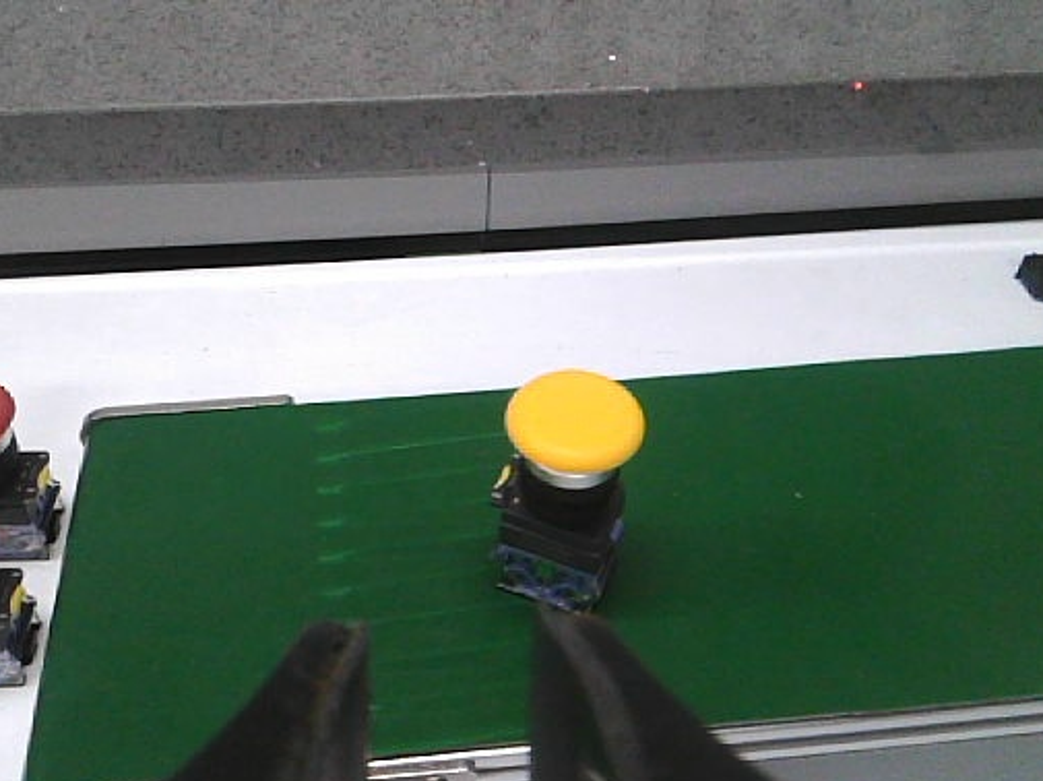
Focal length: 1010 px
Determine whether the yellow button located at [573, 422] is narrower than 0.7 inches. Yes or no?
no
